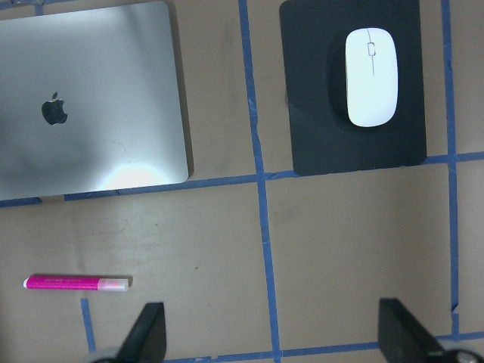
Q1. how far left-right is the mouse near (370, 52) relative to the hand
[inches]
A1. 5.2 right

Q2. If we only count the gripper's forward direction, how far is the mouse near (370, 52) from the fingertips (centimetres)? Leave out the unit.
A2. 26.0

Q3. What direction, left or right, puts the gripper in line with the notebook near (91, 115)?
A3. left

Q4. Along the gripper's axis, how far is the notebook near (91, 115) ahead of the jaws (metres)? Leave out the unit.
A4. 0.278

